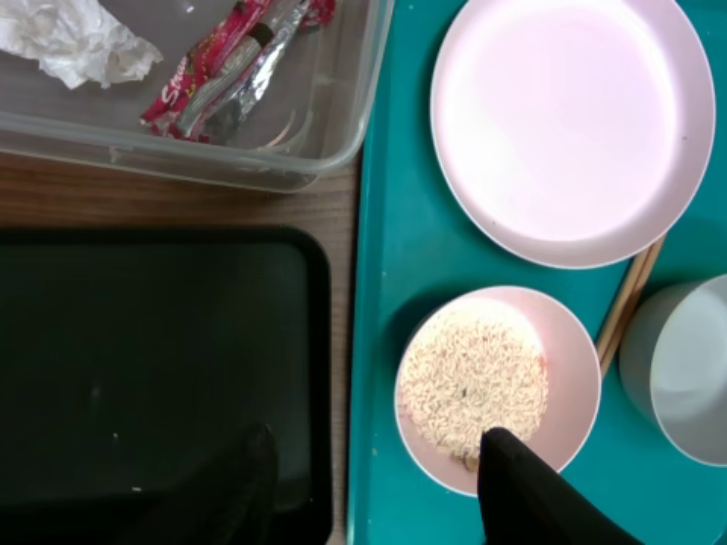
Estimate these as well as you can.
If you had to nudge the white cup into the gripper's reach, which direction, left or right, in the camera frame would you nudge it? Left
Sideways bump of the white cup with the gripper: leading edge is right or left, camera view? Right
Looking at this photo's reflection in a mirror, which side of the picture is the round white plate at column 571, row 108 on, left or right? Left
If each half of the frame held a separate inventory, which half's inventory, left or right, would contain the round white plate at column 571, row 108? Right
